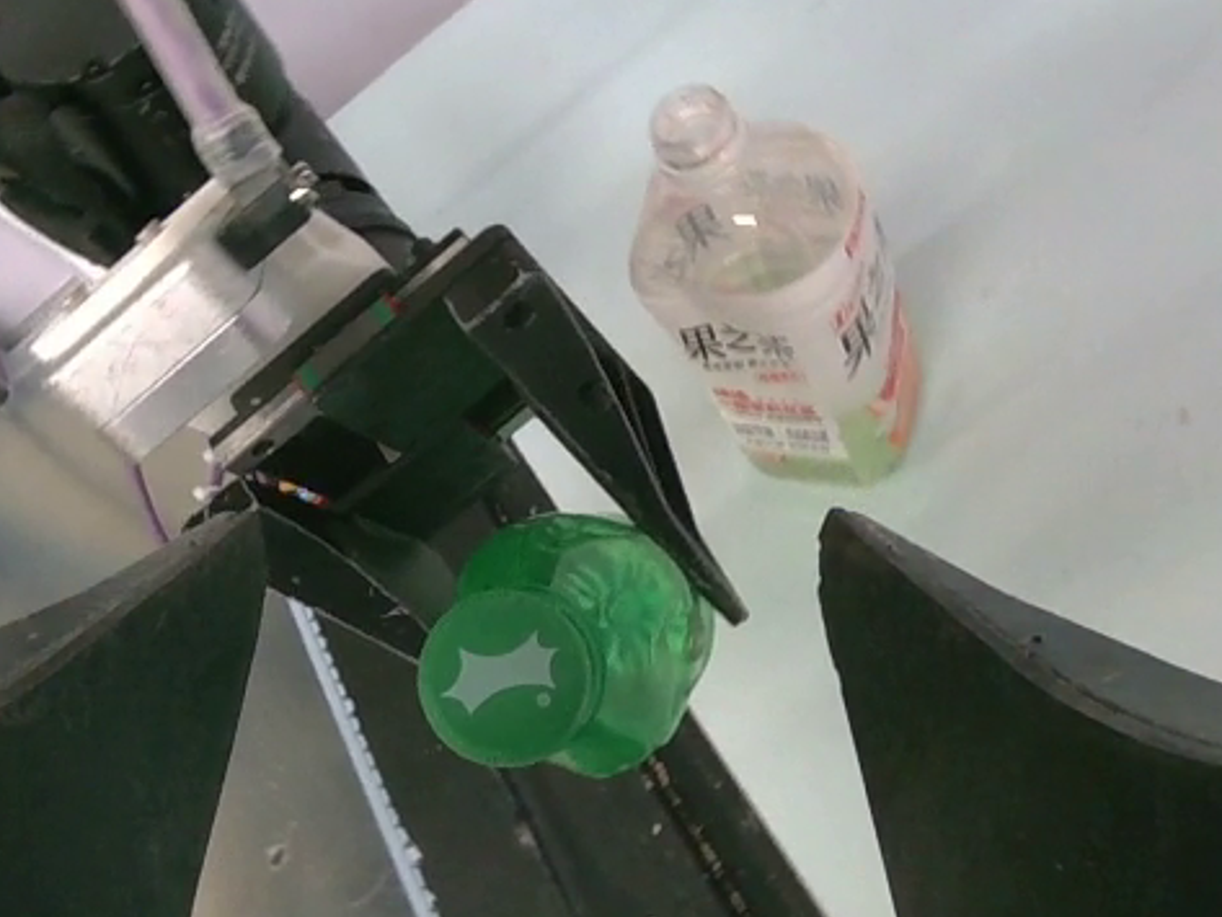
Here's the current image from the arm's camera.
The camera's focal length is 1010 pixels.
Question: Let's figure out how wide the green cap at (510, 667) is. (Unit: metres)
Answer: 0.030 m

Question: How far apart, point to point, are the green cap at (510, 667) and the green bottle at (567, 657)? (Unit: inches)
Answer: 0.4 in

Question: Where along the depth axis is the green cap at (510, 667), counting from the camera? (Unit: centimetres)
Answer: 16.6 cm

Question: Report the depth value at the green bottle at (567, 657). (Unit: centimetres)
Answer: 16.6 cm

